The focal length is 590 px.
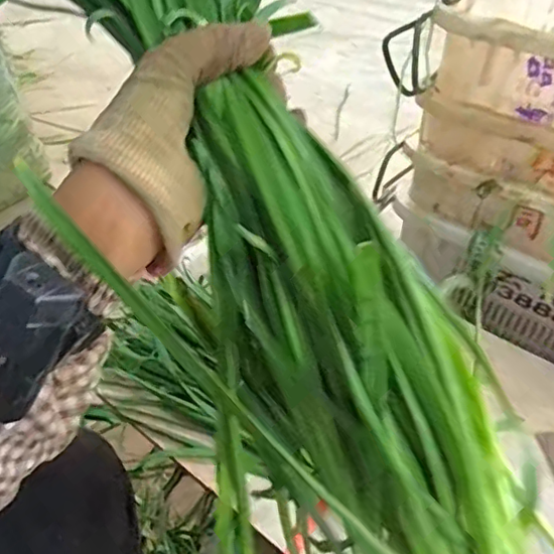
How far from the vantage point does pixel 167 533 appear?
0.893 meters

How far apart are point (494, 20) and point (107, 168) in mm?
678

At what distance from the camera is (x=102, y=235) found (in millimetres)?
255

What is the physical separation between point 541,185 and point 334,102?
1.310m

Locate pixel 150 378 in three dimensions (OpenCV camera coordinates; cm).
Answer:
(-16.4, 12.7, 72.0)

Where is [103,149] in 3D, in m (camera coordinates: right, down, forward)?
(-0.076, -0.054, 0.245)

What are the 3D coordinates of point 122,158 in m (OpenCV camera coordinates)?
(-0.068, -0.051, 0.247)

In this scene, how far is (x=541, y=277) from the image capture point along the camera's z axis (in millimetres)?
925

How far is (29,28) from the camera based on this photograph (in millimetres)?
2512

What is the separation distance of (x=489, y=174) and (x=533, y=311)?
0.730 feet

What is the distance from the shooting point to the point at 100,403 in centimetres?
69.6

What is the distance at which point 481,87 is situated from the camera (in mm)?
834

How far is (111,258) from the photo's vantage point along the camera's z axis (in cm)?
25.9

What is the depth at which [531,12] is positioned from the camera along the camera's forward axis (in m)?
0.767

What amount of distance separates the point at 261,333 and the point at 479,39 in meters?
0.628

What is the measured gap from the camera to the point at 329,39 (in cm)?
250.3

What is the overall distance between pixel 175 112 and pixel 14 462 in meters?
0.197
